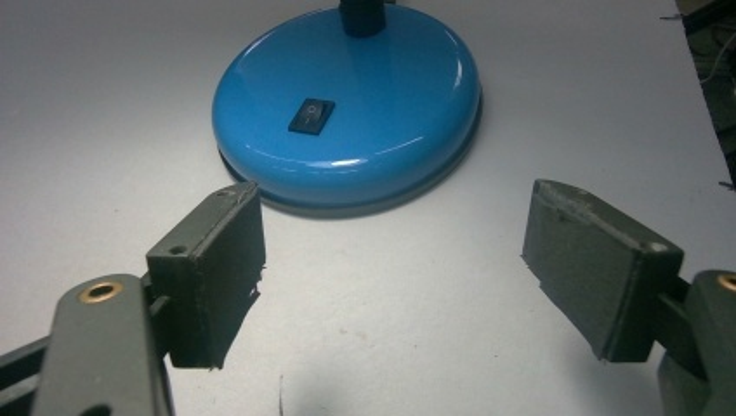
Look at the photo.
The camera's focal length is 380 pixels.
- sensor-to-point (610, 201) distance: 157 mm.
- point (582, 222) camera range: 80 mm.
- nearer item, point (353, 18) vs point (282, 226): Point (282, 226).
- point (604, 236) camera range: 75 mm.
